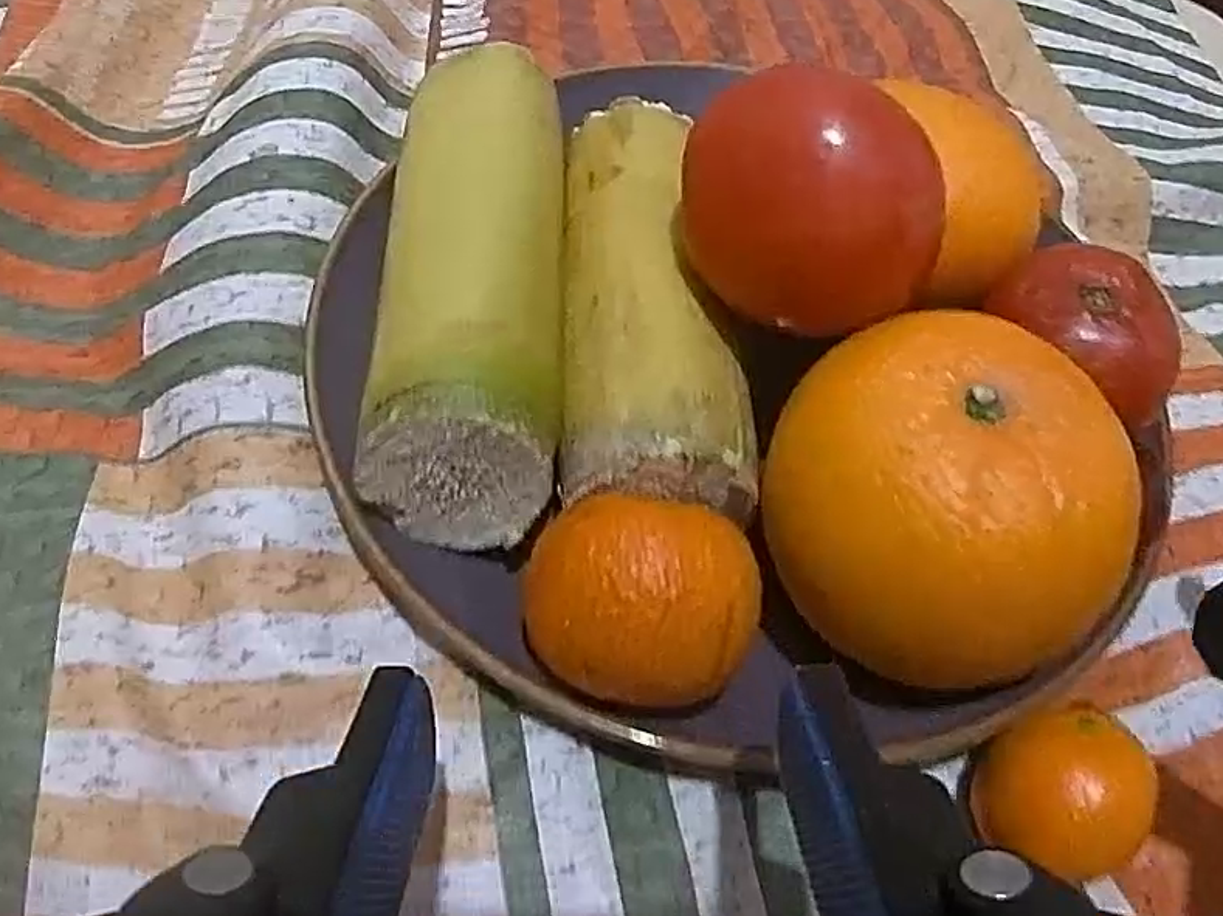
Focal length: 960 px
Question: Do you know how wide the small mandarin located at x=642, y=597 is (centimeters)? A rough figure will do.
Answer: roughly 4 cm

Question: What is the direct line distance between the small mandarin located at x=642, y=597 and the dark plate located at x=453, y=606 (centimeters)? A rough figure will do.
Answer: roughly 4 cm

